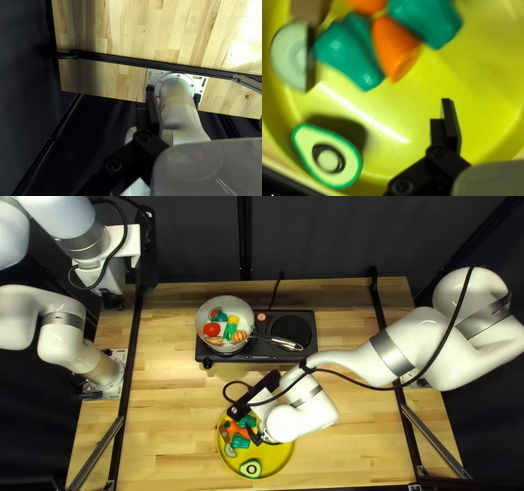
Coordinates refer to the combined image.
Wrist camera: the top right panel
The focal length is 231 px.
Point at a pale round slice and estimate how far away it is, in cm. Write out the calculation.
Location: (291, 56)
Opposite edges: (288, 85), (289, 23)
Size in the image = √((289 − 288)² + (85 − 23)²) = 62 px
Actual size ≈ 4.6 cm
Depth = focal length × actual size / size in the image = 231 × 4.6 / 62 = 17.1 cm
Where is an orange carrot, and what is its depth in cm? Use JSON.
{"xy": [392, 45], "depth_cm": 16.6}
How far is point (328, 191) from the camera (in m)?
0.25
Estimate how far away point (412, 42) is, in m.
0.17
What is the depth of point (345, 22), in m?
0.17
